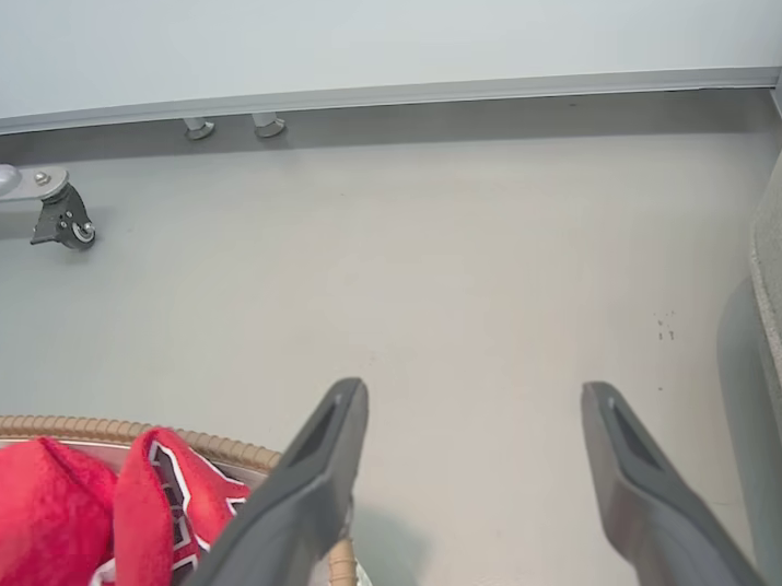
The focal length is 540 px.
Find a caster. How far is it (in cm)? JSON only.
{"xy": [62, 223], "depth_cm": 54.1}
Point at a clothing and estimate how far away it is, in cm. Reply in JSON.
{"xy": [67, 540], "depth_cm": 24.6}
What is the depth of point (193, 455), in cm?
22.7
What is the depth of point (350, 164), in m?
0.599
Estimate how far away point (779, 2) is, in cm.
43.3
